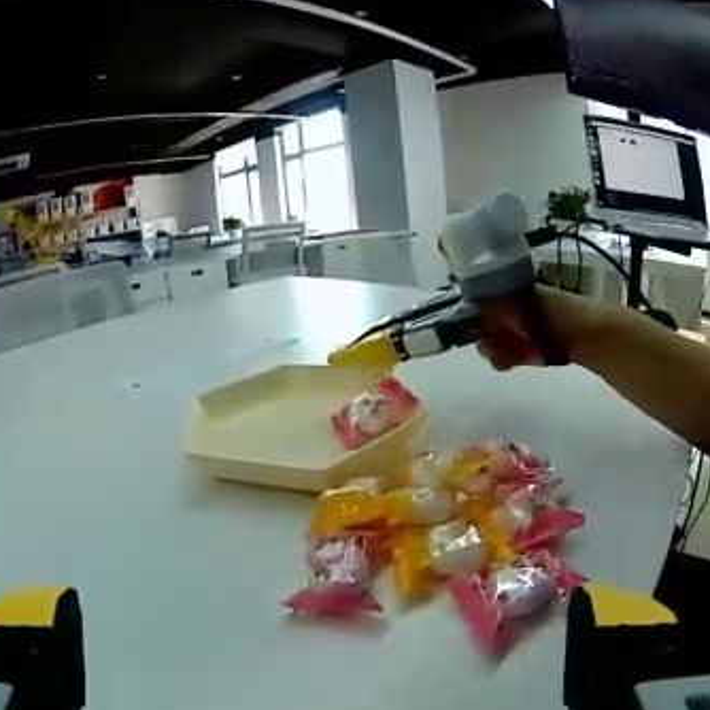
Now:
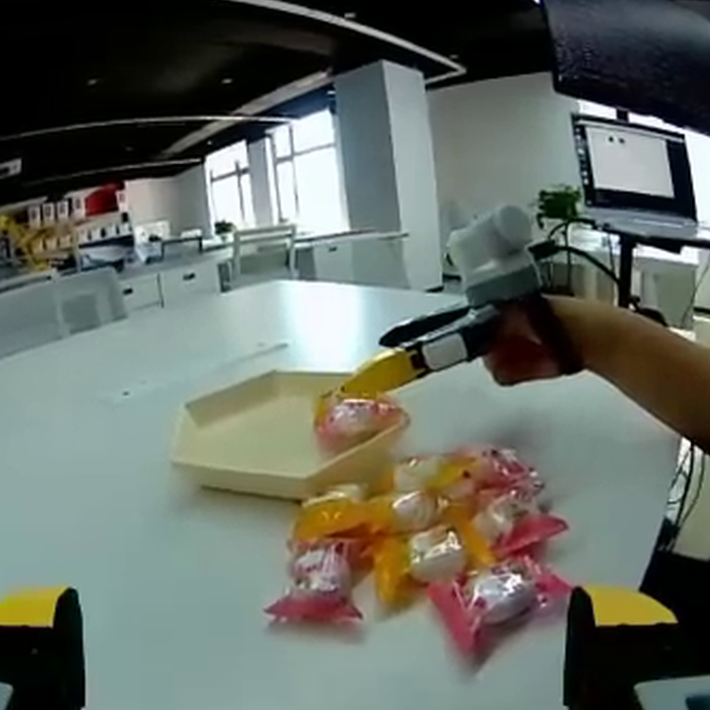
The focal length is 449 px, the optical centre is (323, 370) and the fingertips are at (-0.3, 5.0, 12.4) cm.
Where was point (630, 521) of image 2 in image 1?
[643, 518]
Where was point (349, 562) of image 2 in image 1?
[369, 554]
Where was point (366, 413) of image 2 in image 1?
[382, 407]
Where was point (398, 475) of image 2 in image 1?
[415, 468]
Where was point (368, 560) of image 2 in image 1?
[388, 552]
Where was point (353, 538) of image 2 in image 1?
[372, 531]
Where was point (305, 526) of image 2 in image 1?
[323, 518]
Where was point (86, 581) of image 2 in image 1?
[96, 574]
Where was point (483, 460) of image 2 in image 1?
[501, 454]
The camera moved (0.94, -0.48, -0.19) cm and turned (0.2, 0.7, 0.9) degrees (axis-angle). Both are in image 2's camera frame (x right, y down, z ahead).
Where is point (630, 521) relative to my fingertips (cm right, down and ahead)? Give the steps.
Same point in image 1: (643, 518)
Lens distortion: too large to triangulate
Depth: about 23.8 cm
Right of the camera: about 20.7 cm
Down from the camera: about 10.2 cm
Offset = (right, down, depth) - fingertips = (20.7, 10.2, 23.8) - (-0.3, 5.0, 12.4) = (21.0, 5.2, 11.4) cm
Would closing now pinch that exact spot? no
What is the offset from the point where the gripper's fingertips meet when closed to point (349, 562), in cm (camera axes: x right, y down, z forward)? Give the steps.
Same point in image 1: (369, 554)
Lens distortion: too large to triangulate
Depth: about 23.6 cm
Right of the camera: about 1.5 cm
Down from the camera: about 10.8 cm
Offset = (right, down, depth) - fingertips = (1.5, 10.8, 23.6) - (-0.3, 5.0, 12.4) = (1.8, 5.8, 11.2) cm
Would closing now pinch that exact spot? no
